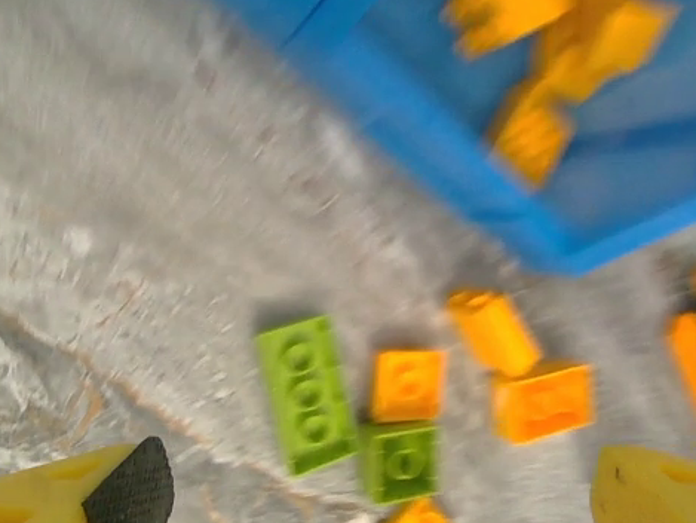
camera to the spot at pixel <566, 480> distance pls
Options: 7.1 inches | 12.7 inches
12.7 inches
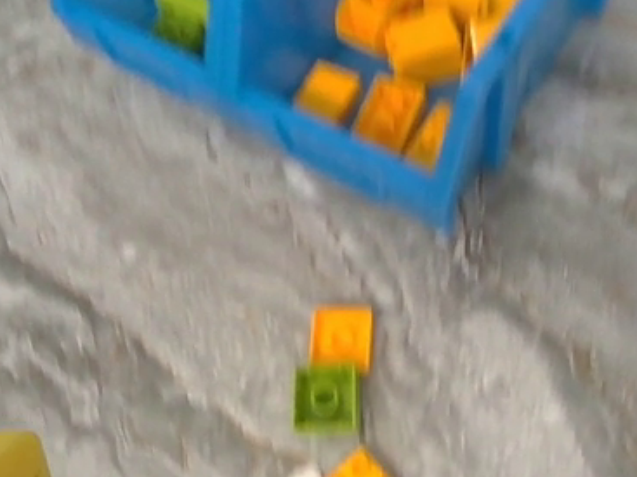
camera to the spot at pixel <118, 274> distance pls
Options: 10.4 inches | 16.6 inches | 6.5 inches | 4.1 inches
16.6 inches
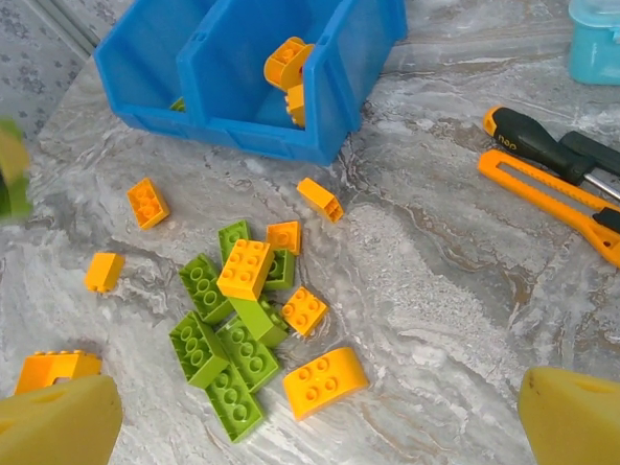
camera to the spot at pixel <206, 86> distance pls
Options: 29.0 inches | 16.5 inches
16.5 inches
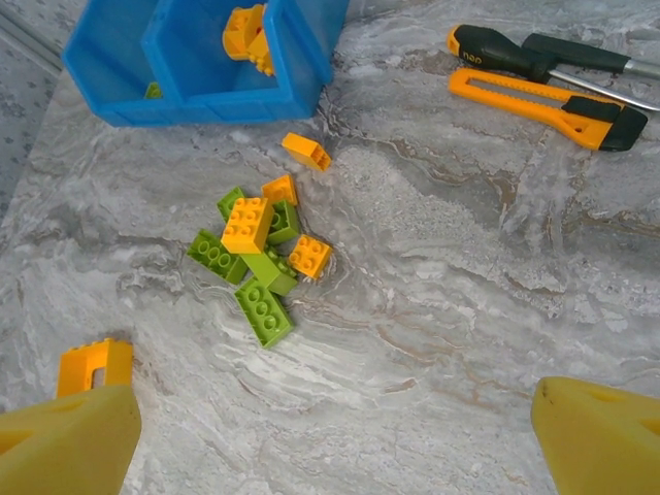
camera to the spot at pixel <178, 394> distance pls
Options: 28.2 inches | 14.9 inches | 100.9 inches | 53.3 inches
14.9 inches
